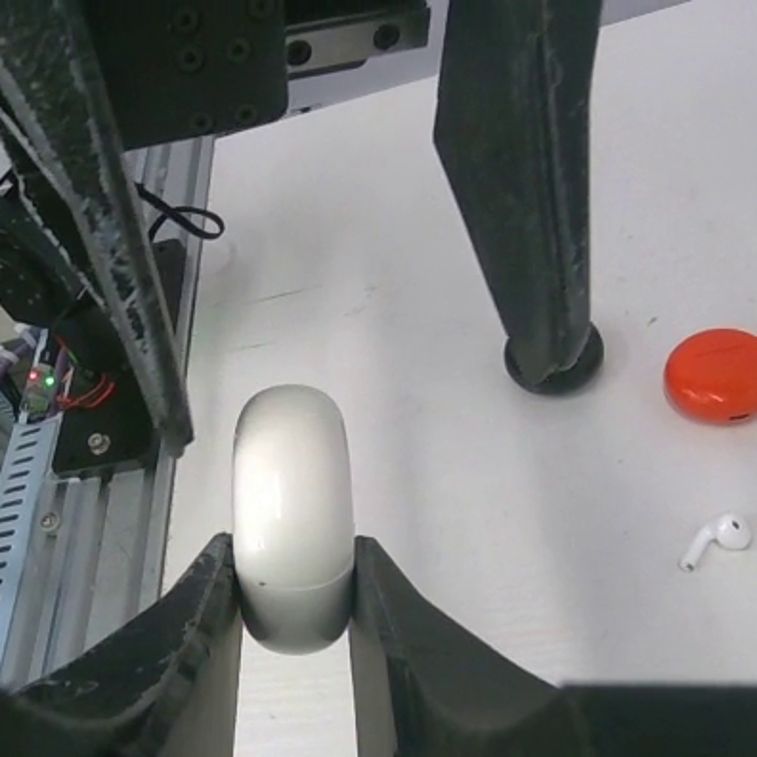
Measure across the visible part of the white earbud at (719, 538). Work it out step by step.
Real size ≈ 3.0 cm
Edges: (680, 558), (747, 525)
Apparent size = √((747 - 680)² + (558 - 525)²) = 75 px
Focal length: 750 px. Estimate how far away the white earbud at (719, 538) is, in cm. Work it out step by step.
Distance = focal length × real size / apparent size = 750 × 3.0 / 75 = 30.0 cm
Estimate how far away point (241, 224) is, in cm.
54.7
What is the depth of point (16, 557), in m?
0.44
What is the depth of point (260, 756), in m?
0.33
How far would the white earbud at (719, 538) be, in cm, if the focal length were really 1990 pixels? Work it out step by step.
Distance = focal length × real size / apparent size = 1990 × 3.0 / 75 = 79.6 cm
